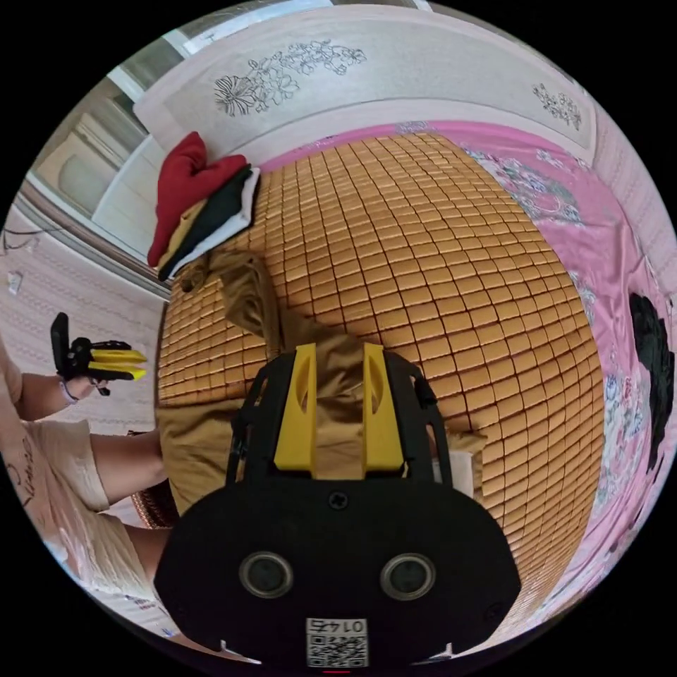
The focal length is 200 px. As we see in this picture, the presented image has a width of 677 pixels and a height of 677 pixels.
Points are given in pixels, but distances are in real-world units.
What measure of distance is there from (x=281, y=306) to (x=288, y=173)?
37.9 centimetres

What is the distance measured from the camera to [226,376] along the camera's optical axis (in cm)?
25.8

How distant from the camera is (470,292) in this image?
0.675 feet

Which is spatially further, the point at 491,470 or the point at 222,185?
the point at 222,185

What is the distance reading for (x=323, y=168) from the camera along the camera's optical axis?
331mm

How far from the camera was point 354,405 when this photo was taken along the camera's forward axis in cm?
20.7

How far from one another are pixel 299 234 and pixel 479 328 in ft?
0.970

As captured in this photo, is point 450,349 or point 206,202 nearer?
point 450,349

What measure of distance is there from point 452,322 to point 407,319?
0.053 meters

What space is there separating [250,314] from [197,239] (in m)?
0.226

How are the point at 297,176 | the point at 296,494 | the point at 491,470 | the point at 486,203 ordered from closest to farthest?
the point at 296,494 < the point at 491,470 < the point at 486,203 < the point at 297,176

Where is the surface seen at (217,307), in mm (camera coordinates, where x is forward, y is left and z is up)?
(298, 211, 66)

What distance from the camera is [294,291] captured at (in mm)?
264

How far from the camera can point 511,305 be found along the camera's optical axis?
0.188 metres

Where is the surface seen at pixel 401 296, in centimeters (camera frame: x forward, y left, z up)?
(22.4, -7.3, 5.9)

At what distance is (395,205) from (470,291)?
0.181m

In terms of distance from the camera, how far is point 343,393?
211mm

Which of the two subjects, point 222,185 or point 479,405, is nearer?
point 479,405

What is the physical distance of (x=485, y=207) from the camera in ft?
0.735

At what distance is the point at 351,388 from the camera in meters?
0.208

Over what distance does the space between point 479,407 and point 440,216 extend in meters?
0.268

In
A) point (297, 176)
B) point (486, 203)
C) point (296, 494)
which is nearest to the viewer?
point (296, 494)

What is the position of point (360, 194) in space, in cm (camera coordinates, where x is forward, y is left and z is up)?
(28.3, -3.4, 26.1)
